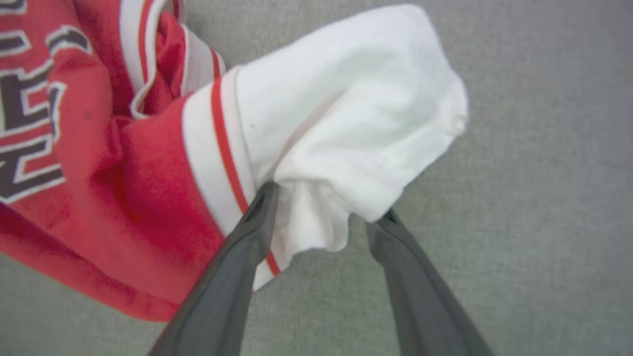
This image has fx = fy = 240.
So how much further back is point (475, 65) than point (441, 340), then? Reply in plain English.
About 5.9 cm.
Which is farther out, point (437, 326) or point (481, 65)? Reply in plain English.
That would be point (481, 65).
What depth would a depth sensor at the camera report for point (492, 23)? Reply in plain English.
Close to 12.3 cm.
